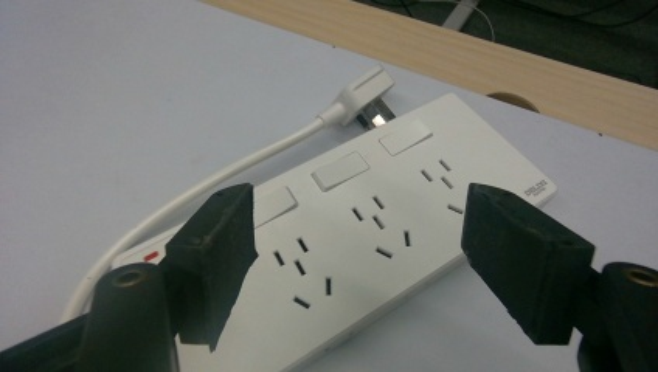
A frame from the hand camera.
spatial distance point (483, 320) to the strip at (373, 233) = 69 mm
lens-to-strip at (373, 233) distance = 162 mm
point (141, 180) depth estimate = 211 mm
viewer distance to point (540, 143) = 217 mm
